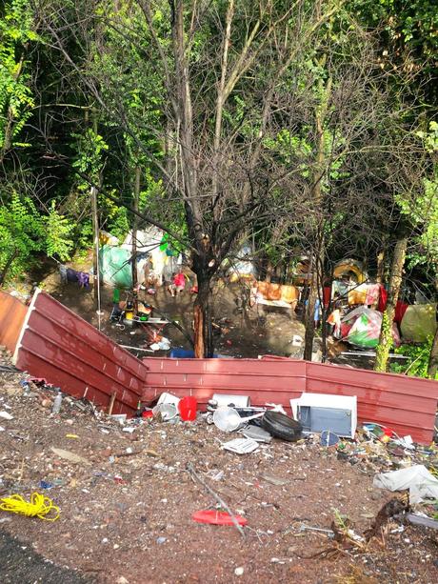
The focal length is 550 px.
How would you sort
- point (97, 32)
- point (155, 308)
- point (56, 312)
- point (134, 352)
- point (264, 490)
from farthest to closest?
point (155, 308), point (134, 352), point (97, 32), point (56, 312), point (264, 490)

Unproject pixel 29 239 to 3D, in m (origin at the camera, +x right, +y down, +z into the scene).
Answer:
(-5.29, -1.47, 15.31)

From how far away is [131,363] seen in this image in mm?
8695

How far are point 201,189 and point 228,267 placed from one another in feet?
6.28

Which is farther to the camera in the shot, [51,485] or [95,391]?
[95,391]

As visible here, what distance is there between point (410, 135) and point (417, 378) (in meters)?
5.99

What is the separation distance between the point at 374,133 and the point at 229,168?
4324 millimetres

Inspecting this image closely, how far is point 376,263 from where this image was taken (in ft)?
62.0

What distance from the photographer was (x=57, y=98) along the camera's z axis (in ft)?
55.8

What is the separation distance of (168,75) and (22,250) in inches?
322

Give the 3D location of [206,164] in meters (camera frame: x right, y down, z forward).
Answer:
(-0.21, -2.07, 8.89)

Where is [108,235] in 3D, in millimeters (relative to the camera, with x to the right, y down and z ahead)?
(-3924, -1987, 19344)

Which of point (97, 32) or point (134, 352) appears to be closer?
point (97, 32)

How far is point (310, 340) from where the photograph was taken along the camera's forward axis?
11.9 metres

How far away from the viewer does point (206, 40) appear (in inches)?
490

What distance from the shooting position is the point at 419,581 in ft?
12.9

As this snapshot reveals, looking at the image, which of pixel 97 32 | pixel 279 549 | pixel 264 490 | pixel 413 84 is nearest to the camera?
pixel 279 549

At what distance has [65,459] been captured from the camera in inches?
215

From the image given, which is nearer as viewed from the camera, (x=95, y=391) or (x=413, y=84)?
(x=95, y=391)

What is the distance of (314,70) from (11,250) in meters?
9.29

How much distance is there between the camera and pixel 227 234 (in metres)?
8.89

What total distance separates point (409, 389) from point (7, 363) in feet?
18.7

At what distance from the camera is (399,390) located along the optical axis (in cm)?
795
